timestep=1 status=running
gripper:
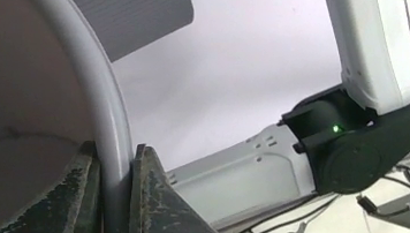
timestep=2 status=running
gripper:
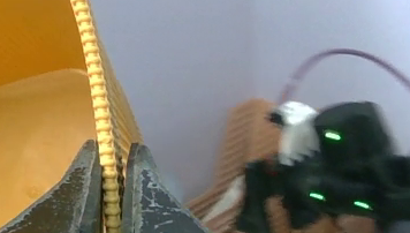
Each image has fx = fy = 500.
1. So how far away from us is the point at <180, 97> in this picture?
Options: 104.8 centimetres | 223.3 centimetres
104.8 centimetres
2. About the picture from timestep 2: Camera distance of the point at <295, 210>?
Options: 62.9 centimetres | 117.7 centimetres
62.9 centimetres
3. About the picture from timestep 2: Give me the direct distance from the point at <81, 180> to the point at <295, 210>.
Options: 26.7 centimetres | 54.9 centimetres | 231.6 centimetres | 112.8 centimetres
54.9 centimetres
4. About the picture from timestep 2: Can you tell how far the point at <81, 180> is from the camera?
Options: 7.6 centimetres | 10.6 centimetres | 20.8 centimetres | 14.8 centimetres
10.6 centimetres
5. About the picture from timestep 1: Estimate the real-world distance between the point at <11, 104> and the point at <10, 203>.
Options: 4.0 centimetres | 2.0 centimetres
4.0 centimetres
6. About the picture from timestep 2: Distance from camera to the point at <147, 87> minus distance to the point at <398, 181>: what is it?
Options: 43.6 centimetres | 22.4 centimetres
43.6 centimetres
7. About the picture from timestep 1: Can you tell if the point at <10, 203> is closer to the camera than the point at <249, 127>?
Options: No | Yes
Yes
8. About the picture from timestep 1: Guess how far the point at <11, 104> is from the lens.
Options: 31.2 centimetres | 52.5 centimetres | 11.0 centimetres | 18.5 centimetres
18.5 centimetres
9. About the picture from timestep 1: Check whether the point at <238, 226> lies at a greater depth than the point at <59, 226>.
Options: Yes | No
Yes
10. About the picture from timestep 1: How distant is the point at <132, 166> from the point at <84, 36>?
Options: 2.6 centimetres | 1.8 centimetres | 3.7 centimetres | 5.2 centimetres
3.7 centimetres
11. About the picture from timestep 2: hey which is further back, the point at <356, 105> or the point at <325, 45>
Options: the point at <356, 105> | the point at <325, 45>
the point at <325, 45>
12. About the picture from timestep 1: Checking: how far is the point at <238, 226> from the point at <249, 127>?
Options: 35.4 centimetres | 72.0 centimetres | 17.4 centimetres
17.4 centimetres
